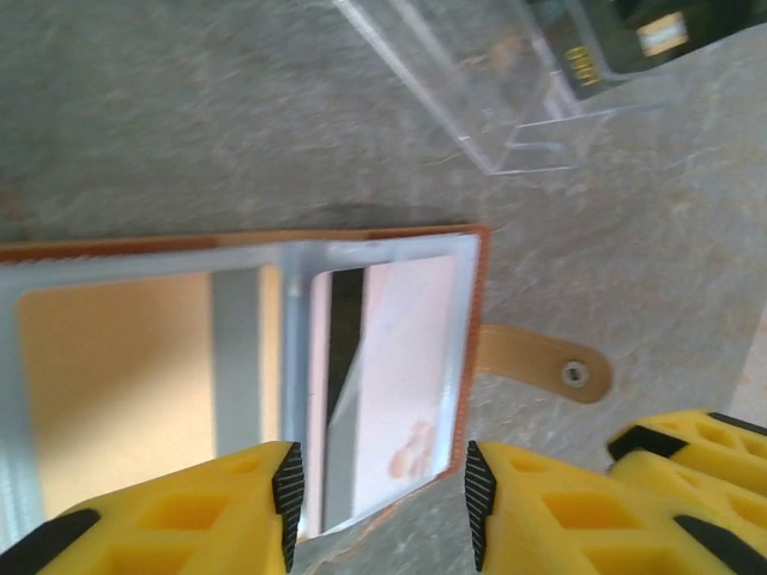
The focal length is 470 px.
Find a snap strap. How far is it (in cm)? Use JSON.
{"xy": [545, 359], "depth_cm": 17.8}
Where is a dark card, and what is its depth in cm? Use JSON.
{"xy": [623, 36], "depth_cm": 13.1}
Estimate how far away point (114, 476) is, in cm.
10.4
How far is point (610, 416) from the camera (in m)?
0.316
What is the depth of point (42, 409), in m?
0.091
